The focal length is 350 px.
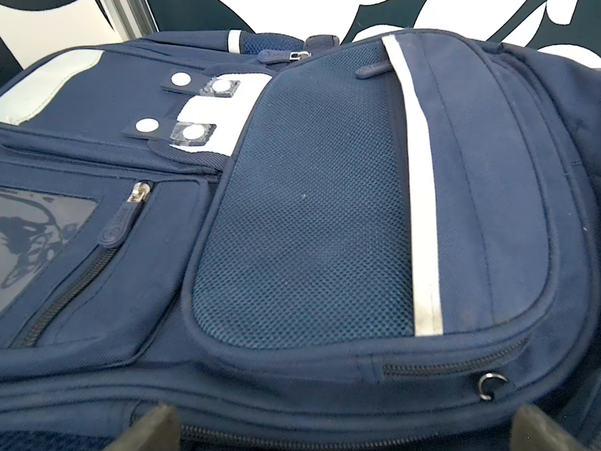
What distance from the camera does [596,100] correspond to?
174mm

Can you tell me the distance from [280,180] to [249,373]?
0.098 metres

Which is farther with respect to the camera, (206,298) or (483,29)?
(483,29)

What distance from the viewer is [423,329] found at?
11.5 cm

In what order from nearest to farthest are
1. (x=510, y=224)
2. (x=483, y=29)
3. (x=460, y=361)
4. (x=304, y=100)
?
1. (x=460, y=361)
2. (x=510, y=224)
3. (x=304, y=100)
4. (x=483, y=29)

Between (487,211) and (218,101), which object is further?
(218,101)

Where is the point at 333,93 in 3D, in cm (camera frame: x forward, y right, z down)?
(23.9, 2.4, -8.5)

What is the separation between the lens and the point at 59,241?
19.6 centimetres

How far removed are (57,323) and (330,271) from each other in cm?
11.6

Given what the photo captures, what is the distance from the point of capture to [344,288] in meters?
0.134

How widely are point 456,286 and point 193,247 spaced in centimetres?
12.6

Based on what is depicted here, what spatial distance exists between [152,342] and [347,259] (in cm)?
8.8

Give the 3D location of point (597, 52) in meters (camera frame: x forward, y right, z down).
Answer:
(0.363, 0.339, -0.184)

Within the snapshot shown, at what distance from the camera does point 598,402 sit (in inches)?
4.00

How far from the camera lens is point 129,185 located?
226 mm

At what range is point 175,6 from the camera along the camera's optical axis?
1.463ft

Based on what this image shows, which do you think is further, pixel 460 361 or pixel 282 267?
pixel 282 267

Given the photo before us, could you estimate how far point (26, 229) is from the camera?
0.667 feet

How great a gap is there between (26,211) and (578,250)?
283 mm

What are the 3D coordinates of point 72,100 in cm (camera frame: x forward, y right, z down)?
(28.0, -16.8, -8.7)

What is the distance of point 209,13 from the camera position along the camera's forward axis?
17.37 inches

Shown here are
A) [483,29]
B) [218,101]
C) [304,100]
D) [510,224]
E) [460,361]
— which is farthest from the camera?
[483,29]

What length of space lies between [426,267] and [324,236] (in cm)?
4.8
